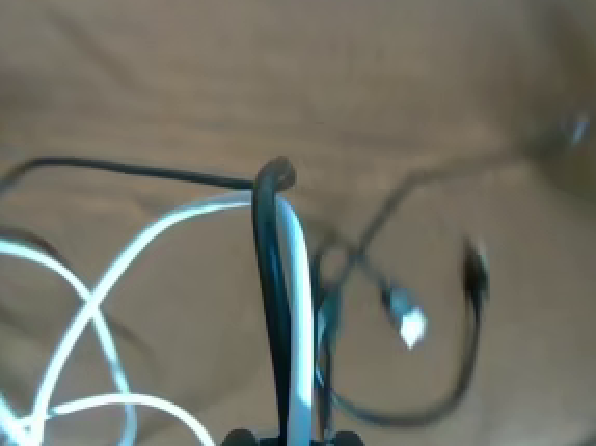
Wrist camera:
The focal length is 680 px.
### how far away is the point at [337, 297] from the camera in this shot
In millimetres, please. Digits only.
371

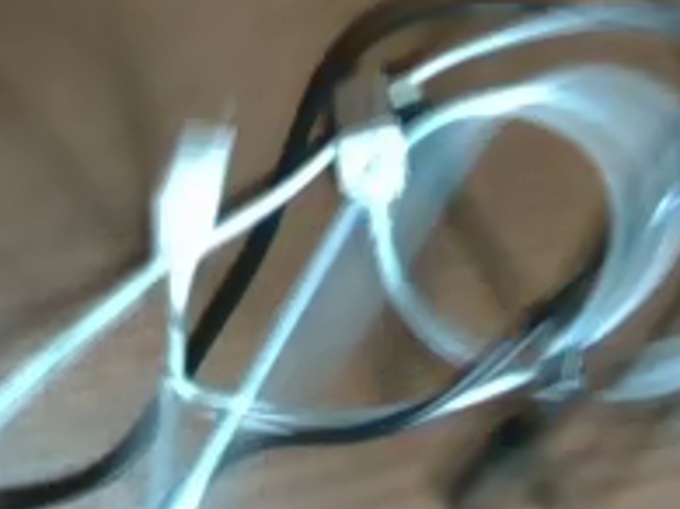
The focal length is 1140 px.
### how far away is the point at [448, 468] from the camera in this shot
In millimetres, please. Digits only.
278

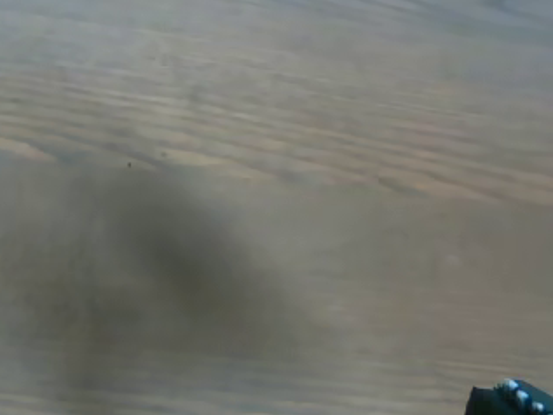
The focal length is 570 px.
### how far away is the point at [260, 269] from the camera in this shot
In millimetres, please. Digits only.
384

